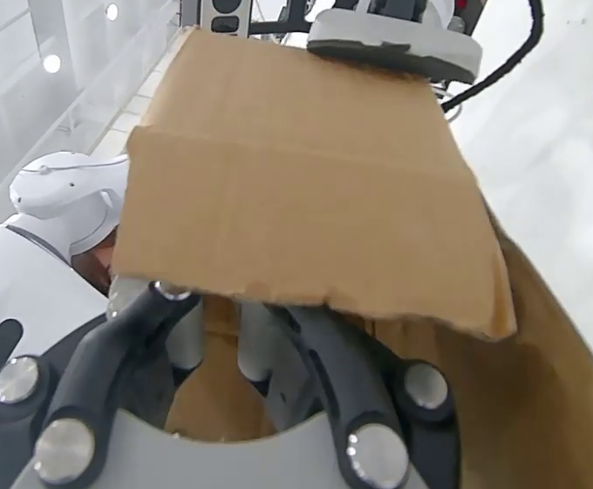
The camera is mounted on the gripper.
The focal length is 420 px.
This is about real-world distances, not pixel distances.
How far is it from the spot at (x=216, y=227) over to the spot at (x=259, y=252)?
10 mm
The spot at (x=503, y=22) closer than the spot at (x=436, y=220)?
No
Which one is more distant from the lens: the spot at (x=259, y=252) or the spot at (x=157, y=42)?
The spot at (x=157, y=42)
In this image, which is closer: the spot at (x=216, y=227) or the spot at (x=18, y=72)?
The spot at (x=216, y=227)
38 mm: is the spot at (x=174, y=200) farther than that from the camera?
Yes
